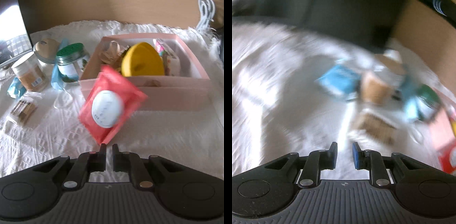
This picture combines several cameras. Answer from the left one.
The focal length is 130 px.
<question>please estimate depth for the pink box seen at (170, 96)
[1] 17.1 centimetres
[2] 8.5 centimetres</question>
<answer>1</answer>
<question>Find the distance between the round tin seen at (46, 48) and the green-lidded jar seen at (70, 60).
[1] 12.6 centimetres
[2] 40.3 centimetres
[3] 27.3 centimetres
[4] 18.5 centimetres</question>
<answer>1</answer>
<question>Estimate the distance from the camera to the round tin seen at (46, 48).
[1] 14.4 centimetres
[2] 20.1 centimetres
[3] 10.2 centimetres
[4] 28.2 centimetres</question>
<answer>4</answer>
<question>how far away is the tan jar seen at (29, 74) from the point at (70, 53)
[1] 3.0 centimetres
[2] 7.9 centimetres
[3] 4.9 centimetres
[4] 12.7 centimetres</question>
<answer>4</answer>
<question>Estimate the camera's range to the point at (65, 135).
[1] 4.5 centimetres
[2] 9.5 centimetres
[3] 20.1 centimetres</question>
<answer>3</answer>
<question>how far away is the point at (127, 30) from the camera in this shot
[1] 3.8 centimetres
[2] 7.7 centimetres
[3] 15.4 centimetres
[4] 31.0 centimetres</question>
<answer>4</answer>
